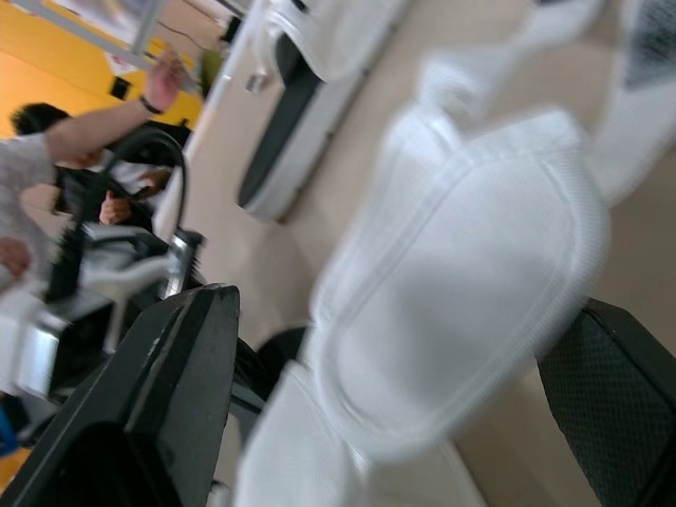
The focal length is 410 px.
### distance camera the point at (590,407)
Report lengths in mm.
72 mm

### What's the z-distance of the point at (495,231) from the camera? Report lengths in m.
0.09 m

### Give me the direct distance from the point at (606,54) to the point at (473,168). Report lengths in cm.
9 cm

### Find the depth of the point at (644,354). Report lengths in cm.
6 cm

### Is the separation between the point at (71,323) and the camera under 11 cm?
No

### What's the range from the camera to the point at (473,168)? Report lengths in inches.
4 in

